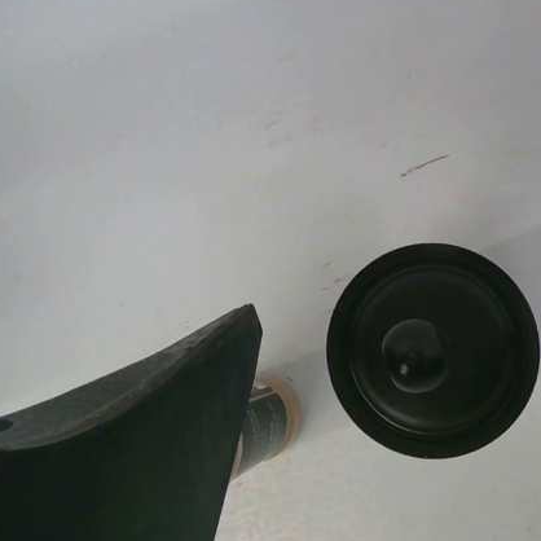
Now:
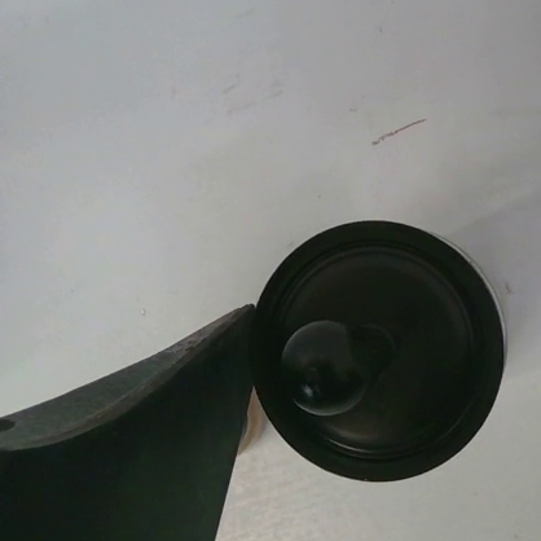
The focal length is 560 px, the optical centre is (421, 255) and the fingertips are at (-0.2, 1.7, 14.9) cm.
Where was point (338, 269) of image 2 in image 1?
[403, 283]
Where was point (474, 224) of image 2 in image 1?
[495, 247]
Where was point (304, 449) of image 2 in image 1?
[371, 432]
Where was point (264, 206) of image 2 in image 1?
[302, 230]
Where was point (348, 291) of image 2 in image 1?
[412, 301]
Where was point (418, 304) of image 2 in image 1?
[470, 312]
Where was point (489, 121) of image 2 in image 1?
[505, 157]
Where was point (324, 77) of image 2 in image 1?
[358, 115]
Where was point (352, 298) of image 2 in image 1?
[414, 307]
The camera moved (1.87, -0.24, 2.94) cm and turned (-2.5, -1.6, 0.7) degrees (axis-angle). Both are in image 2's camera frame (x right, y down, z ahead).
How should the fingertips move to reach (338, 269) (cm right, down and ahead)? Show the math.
Match in image 1: (403, 283)
Lens distortion: small
Corrected for the turn = (403, 283) rotated by (2.5, 1.6, -0.7) degrees = (419, 259)
Parallax in x = 419 - 338 = 81 px
Pixels from centre = 419 - 421 = -2 px
Depth = (focal length * move right - pixels from centre * move ahead) / parallax = (560 * 1.87 - (-2) * 2.94) / 81 = (1047.2 - (-5.88)) / 81 = 1053.08 / 81 = 13.0 cm
Right of the camera = (x - centre x) * depth / focal length = (338 - 421) * 13.0 / 560 = -1.9 cm
Down from the camera = (y - centre y) * depth / focal length = (269 - 255) * 13.0 / 560 = 0.3 cm
Offset = (right, down, depth) - fingertips = (-1.9, 0.3, 13.0) - (-0.2, 1.7, 14.9) = (-1.7, -1.4, -1.9) cm
Would the fingertips close on that exact spot? no
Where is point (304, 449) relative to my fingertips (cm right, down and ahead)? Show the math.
Match in image 1: (371, 432)
Lens distortion: small
Corrected for the turn = (371, 432) rotated by (2.5, 1.6, -0.7) degrees = (389, 406)
Parallax in x = 389 - 304 = 85 px
Pixels from centre = 389 - 421 = -32 px
Depth = (focal length * move right - pixels from centre * move ahead) / parallax = (560 * 1.87 - (-32) * 2.94) / 85 = (1047.2 - (-94.08)) / 85 = 1141.28 / 85 = 13.4 cm
Right of the camera = (x - centre x) * depth / focal length = (304 - 421) * 13.4 / 560 = -2.8 cm
Down from the camera = (y - centre y) * depth / focal length = (449 - 255) * 13.4 / 560 = 4.6 cm
Offset = (right, down, depth) - fingertips = (-2.8, 4.6, 13.4) - (-0.2, 1.7, 14.9) = (-2.6, 2.9, -1.5) cm
Would the fingertips close on that exact spot? maybe
